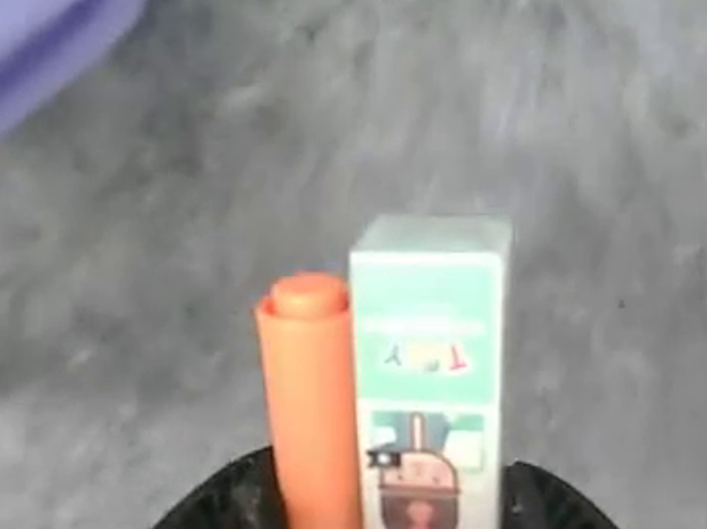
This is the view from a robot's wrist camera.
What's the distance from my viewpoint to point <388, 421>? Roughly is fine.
roughly 4 in
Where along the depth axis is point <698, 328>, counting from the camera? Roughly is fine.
roughly 6 in
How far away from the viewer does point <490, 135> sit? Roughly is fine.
roughly 6 in
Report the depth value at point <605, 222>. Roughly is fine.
roughly 6 in
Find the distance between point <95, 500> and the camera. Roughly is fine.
roughly 7 in
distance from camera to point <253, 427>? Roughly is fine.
roughly 7 in
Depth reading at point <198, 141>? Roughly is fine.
roughly 6 in
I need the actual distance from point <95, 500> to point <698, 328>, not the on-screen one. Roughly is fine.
roughly 5 in
